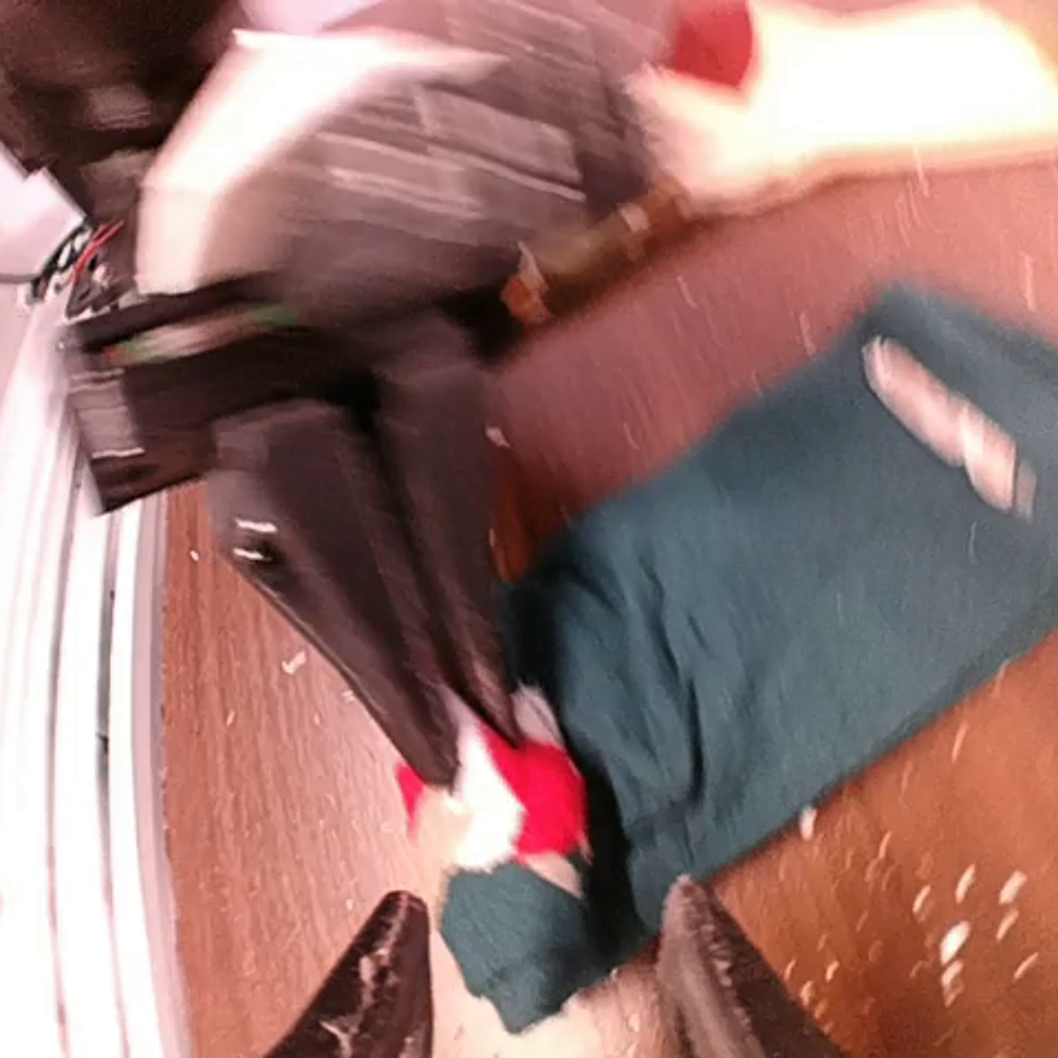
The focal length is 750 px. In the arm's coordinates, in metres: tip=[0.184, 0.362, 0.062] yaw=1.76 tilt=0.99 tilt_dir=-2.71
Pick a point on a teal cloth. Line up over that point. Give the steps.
Teal cloth: at (757, 618)
Spot straight below the gripper: (629, 923)
Error right in the image ≈ 0.031 m
Error up in the image ≈ 0.058 m
Image right, in the arm's axes = (cos(yaw), sin(yaw)) = (cos(1.76), sin(1.76)) = (-0.188, 0.982)
Image up, in the arm's axes = (-sin(yaw), cos(yaw)) = (-0.982, -0.188)
Move = error right · image right + error up · image up = 0.031 · (-0.188, 0.982) + 0.058 · (-0.982, -0.188) = (-0.063, 0.020) m
Target = tip + move = (0.184, 0.362) + (-0.063, 0.020) = (0.121, 0.382) m
Length of the move = √((-0.063)² + 0.020²) = 0.066 m
Lined up before the move (within 0.02 m)? 0.066 ≥ 0.02, so no
